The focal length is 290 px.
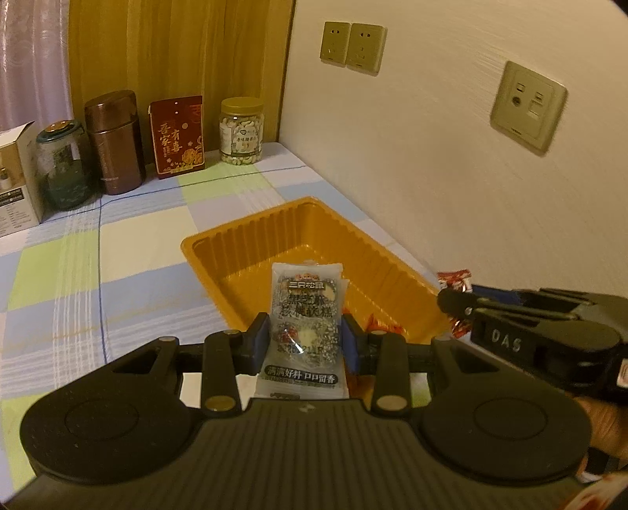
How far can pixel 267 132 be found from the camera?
72.3cm

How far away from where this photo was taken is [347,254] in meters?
0.399

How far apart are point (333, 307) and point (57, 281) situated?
0.425m

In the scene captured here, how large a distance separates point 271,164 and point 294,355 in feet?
1.854

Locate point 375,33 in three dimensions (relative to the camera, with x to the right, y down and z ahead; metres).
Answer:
(0.114, -0.354, 0.378)

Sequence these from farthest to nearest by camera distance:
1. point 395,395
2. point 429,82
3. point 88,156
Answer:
point 88,156 → point 429,82 → point 395,395

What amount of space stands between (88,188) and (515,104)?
0.717 metres

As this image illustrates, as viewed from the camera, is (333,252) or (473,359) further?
(333,252)

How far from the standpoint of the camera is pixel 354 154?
52.7 cm

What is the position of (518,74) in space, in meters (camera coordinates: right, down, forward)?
(0.245, -0.200, 0.225)

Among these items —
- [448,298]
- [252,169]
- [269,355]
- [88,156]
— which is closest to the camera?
[269,355]

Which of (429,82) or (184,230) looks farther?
(184,230)

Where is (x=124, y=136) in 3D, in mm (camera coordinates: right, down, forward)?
(-343, -212, 450)

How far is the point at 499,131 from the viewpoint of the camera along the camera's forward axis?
28.0 cm

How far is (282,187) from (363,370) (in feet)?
1.673

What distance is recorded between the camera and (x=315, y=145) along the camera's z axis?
2.056 ft

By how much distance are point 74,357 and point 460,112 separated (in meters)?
0.574

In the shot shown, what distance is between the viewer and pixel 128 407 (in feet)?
0.168

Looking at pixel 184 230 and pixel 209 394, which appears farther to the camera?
pixel 184 230

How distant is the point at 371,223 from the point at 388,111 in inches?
7.92

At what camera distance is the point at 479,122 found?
29.9cm

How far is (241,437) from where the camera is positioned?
0.161 ft

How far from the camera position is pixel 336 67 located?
49.0 cm
